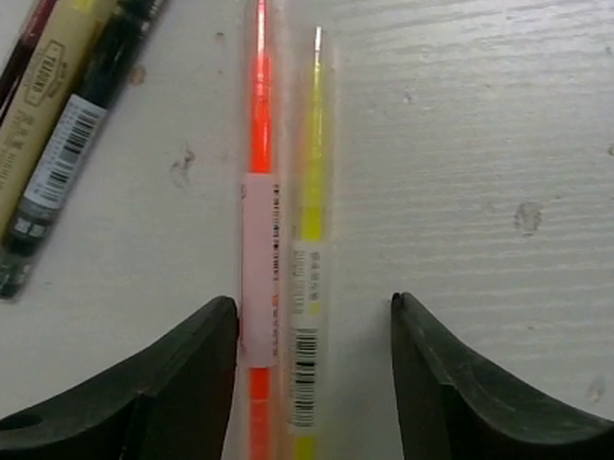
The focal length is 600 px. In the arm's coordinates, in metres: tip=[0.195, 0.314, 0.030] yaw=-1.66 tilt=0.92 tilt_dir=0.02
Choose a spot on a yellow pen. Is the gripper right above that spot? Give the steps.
Yellow pen: pixel (310, 255)
Spot straight below the gripper: (316, 306)
Gap right in the image ≈ -0.001 m
Gap up in the image ≈ 0.013 m
Image right, in the arm's axes = (cos(yaw), sin(yaw)) = (cos(-1.66), sin(-1.66)) = (-0.089, -0.996)
Image up, in the arm's axes = (-sin(yaw), cos(yaw)) = (0.996, -0.089)
Move = gap right · image right + gap up · image up = -0.001 · (-0.089, -0.996) + 0.013 · (0.996, -0.089) = (0.013, 0.000) m
New position = tip + move = (0.195, 0.314) + (0.013, 0.000) = (0.208, 0.314) m
Length of the move = √(0.013² + 0.000²) = 0.013 m
Lined up (within 0.02 m)? 0.013 < 0.02, so yes
